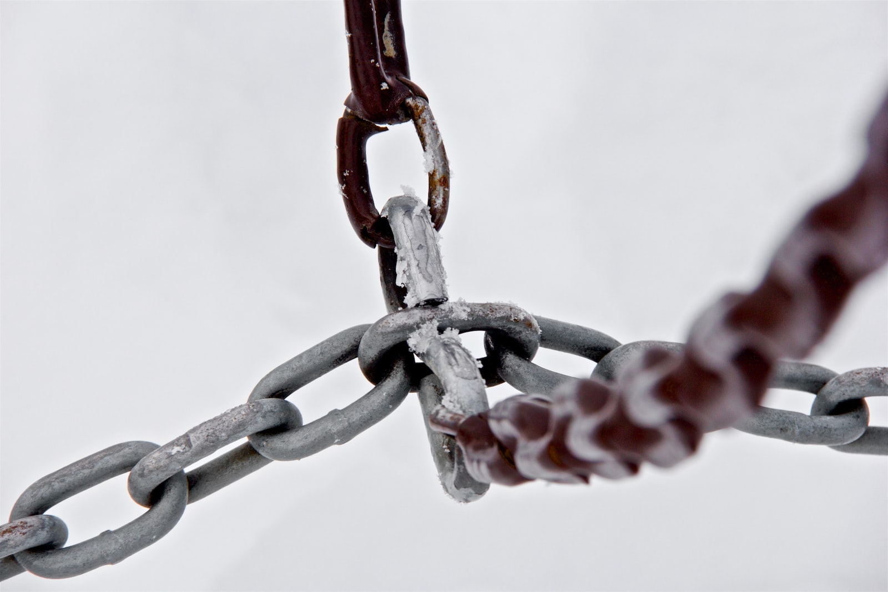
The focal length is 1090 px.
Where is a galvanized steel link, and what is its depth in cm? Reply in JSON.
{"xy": [106, 540], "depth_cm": 25.4}
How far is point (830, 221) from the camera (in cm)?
14.7
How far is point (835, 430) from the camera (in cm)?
26.5
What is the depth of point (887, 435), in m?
0.272
